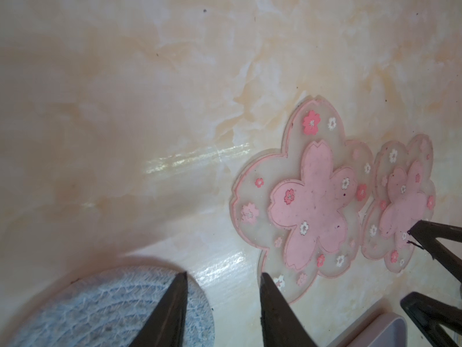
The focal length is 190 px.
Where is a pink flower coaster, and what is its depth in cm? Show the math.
Location: (301, 191)
Edge pixels: (260, 260), (362, 142)
Size in pixels = √((362 − 260)² + (260 − 142)²) = 156 px
Physical size ≈ 13.8 cm
Depth = focal length × physical size / size in pixels = 190 × 13.8 / 156 = 16.8 cm
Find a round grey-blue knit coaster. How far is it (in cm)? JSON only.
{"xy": [98, 314], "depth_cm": 10.3}
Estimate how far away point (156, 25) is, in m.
0.099
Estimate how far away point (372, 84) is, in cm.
17.8
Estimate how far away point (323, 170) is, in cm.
16.4
